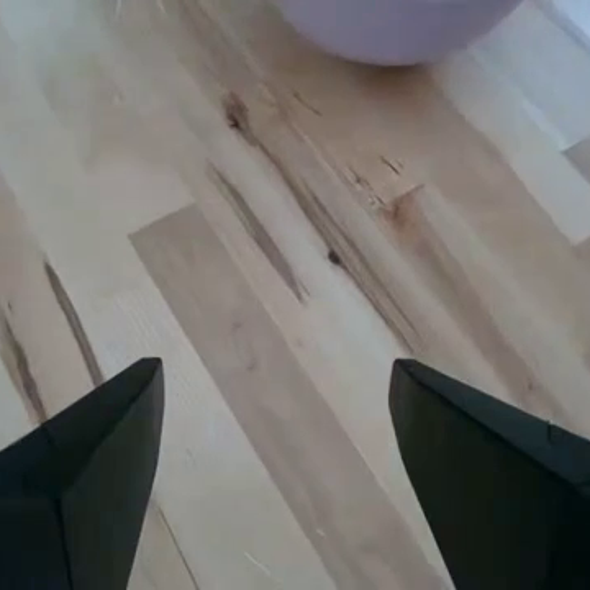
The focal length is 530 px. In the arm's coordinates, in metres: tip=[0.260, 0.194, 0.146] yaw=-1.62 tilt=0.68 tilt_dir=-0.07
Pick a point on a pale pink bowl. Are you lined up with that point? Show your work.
Pale pink bowl: pixel (374, 31)
Spot straight below the gripper: (249, 437)
Gap right in the picture ≈ 0.066 m
Gap up in the picture ≈ 0.203 m
Picture right, in the arm's axes = (cos(yaw), sin(yaw)) = (cos(-1.62), sin(-1.62)) = (-0.049, -0.999)
Picture up, in the arm's axes = (-sin(yaw), cos(yaw)) = (0.999, -0.049)
Move = gap right × picture right + gap up × picture up = 0.066 × (-0.049, -0.999) + 0.203 × (0.999, -0.049) = (0.200, -0.076) m
New position = tip + move = (0.260, 0.194) + (0.200, -0.076) = (0.460, 0.118) m
Distance to move = √(0.200² + (-0.076)²) = 0.214 m
Lined up (within 0.02 m)? 0.214 ≥ 0.02, so no
